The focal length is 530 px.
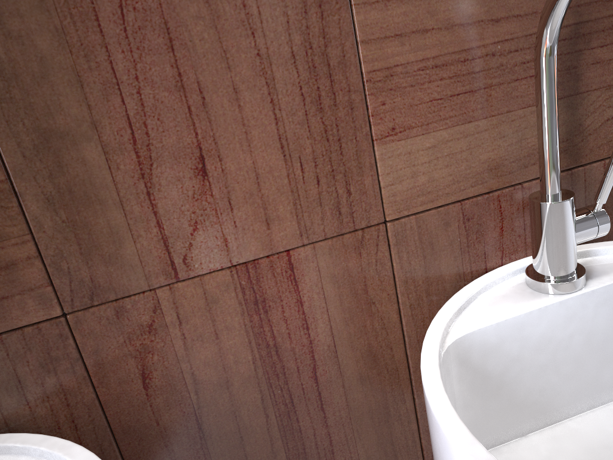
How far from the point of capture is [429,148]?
1.72 feet

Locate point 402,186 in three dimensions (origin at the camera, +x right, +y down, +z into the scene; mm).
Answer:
(96, -43, 530)

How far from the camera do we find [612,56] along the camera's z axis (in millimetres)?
548

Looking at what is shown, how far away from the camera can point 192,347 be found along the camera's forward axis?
520 mm

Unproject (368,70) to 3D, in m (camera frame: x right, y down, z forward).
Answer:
(0.06, -0.15, 0.49)

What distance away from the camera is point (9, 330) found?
475 mm

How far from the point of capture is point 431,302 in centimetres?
58

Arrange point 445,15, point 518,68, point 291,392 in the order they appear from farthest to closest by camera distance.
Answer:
point 291,392 > point 518,68 > point 445,15

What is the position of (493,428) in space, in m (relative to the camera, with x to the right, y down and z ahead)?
(0.19, 0.20, 0.54)

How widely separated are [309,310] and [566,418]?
297 millimetres

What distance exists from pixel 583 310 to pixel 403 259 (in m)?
0.18

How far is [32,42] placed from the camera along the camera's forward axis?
0.41 m

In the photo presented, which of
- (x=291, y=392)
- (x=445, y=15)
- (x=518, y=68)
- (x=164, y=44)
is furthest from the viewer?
(x=291, y=392)

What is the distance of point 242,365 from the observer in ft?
1.77

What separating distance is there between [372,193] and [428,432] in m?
0.30

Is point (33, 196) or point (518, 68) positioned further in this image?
point (518, 68)

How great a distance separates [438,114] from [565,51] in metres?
0.15

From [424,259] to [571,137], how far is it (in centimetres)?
20

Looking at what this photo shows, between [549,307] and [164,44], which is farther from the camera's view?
[549,307]

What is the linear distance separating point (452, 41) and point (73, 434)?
1.71ft

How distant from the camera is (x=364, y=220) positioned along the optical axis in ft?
1.73

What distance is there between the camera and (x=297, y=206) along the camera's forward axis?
51 centimetres

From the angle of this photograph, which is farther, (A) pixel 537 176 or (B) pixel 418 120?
(A) pixel 537 176
